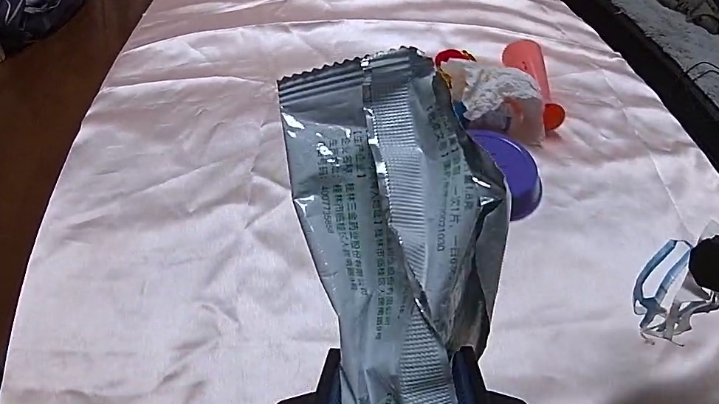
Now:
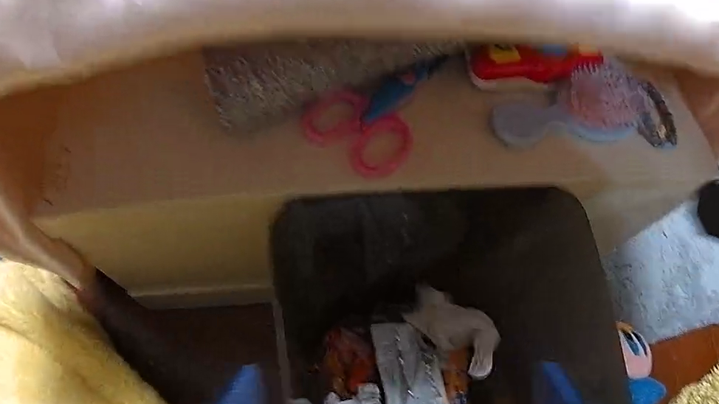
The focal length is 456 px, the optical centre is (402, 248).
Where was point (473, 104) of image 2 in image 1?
out of view
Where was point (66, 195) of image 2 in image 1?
out of view
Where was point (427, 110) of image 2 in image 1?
out of view
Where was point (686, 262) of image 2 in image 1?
out of view
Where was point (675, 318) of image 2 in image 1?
out of view
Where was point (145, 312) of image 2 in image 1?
out of view
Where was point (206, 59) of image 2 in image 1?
out of view
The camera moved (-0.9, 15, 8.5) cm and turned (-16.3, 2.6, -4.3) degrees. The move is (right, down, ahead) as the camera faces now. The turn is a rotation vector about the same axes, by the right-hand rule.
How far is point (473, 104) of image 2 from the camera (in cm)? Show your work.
Same point in image 1: out of view, so can't triangulate
Depth ≈ 27.9 cm
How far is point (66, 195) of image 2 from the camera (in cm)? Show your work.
Same point in image 1: out of view, so can't triangulate
Depth ≈ 21.3 cm
